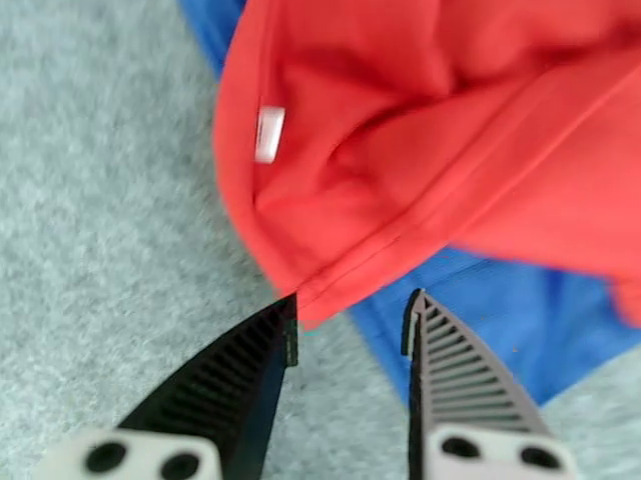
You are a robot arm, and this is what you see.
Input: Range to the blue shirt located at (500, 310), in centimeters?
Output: Looks like 16.0 centimeters.
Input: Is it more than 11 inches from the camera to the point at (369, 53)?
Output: No
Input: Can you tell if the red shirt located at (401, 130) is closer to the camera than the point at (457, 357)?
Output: No
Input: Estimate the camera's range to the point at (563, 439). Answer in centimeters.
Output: That's 16.9 centimeters.
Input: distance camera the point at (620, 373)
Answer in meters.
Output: Depth: 0.168 meters.
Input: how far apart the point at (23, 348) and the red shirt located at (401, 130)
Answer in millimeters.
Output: Around 162 millimeters.
